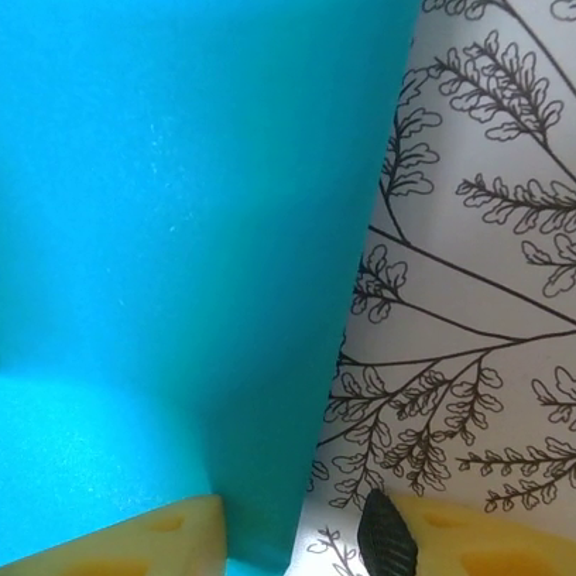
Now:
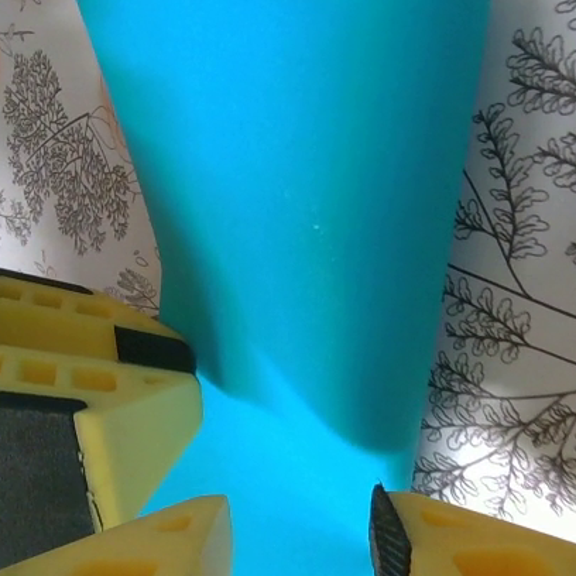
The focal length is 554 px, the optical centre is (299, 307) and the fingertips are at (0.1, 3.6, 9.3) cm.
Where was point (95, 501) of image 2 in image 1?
out of view
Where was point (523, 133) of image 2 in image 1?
[418, 37]
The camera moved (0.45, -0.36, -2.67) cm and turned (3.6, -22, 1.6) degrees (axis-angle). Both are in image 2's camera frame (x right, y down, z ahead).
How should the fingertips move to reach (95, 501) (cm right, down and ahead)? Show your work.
Match in image 1: out of view, so can't triangulate
Estimated depth ≈ 11.4 cm
Right of the camera = (x − centre x) × depth / focal length = (95 − 299) × 11.4 / 554 = -4.2 cm
Down from the camera = (y − centre y) × depth / focal length = (501 − 307) × 11.4 / 554 = 4.0 cm
From the fingertips = (right, down, depth) − fingertips = (-4.2, 4.0, 11.4) − (0.1, 3.6, 9.3) = (-4.3, 0.4, 2.1) cm
Is that point where the fingertips would close? no
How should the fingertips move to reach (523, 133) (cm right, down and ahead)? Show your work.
Match in image 1: (418, 37)
Lens distortion: small
Corrected for the turn = (418, 37) rotated by (-3.6, 22, -1.6) degrees = (657, 30)
Parallax in x = 657 − 523 = 134 px
Pixels from centre = 657 − 299 = 358 px
Depth = (focal length × move right − pixels from centre × move ahead) / parallax = (554 × 0.45 − 358 × (-2.67)) / 134 = (249.3 − (-955.86)) / 134 = 1205.16 / 134 = 9.0 cm
Right of the camera = (x − centre x) × depth / focal length = (523 − 299) × 9.0 / 554 = 3.6 cm
Down from the camera = (y − centre y) × depth / focal length = (133 − 307) × 9.0 / 554 = -2.8 cm
From the fingertips = (right, down, depth) − fingertips = (3.6, -2.8, 9.0) − (0.1, 3.6, 9.3) = (3.5, -6.4, -0.3) cm
Is that point where the fingertips would close? no
